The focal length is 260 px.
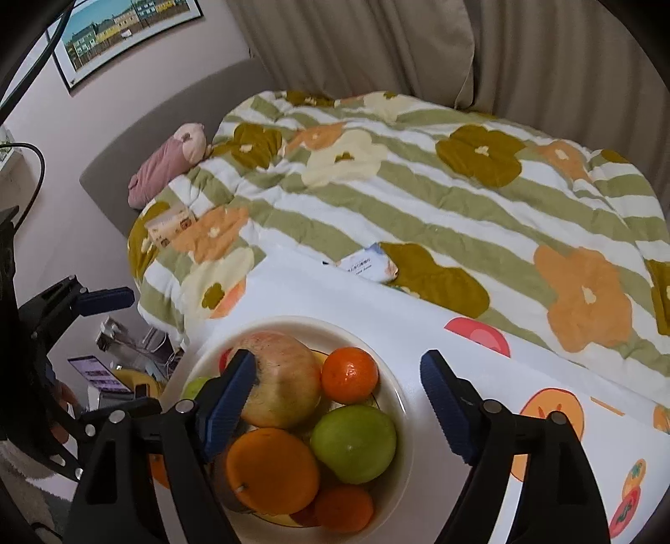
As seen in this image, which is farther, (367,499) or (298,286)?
(298,286)

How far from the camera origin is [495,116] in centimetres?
67.7

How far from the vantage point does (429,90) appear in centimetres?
72.7

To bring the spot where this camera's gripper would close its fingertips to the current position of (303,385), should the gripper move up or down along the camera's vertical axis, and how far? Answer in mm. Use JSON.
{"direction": "down", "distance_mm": 25}

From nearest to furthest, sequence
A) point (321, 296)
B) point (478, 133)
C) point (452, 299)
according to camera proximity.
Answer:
point (321, 296), point (452, 299), point (478, 133)

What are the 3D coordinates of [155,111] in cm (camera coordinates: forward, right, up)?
(67.6, -74.9, 72.7)

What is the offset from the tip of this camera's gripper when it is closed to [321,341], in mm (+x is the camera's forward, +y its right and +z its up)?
(71, -12, -7)

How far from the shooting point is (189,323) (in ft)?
1.850

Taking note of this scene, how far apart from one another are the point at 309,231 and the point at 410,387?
0.459m

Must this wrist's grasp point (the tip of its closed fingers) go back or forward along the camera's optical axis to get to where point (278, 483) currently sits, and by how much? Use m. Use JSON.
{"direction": "back", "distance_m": 0.025}

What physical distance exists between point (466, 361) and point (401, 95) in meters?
1.017

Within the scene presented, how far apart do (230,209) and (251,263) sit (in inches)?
10.31

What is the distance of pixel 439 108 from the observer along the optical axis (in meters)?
0.668

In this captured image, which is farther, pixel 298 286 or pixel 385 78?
pixel 385 78

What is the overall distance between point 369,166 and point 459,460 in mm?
642

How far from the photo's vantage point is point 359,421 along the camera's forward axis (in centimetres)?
13.5

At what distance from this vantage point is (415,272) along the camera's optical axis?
1.489 ft

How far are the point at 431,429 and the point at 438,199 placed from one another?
1.656 feet

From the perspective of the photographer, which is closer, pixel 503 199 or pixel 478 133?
pixel 503 199

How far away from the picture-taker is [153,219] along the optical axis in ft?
2.027

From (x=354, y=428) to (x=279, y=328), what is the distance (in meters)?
0.106

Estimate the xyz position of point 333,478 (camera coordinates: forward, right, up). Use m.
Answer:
(0.123, -0.001, -0.116)

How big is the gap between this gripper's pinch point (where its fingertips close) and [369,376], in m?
0.036

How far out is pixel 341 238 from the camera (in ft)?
1.785

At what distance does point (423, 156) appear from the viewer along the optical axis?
0.603 m

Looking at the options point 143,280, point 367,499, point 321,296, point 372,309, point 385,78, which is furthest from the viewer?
point 385,78

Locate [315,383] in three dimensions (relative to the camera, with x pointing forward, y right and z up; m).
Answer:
(0.155, -0.013, -0.062)
